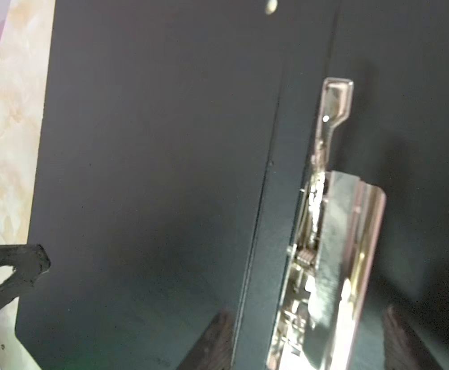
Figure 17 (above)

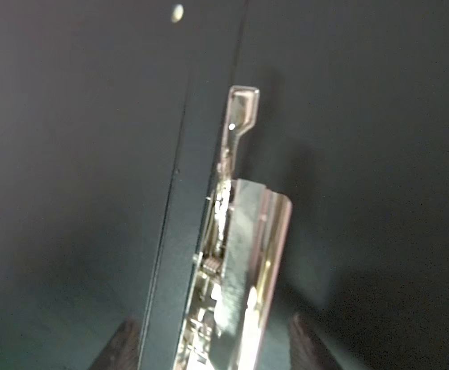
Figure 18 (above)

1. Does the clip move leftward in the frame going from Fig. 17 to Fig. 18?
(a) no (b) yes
b
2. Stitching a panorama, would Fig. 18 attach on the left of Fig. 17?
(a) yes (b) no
b
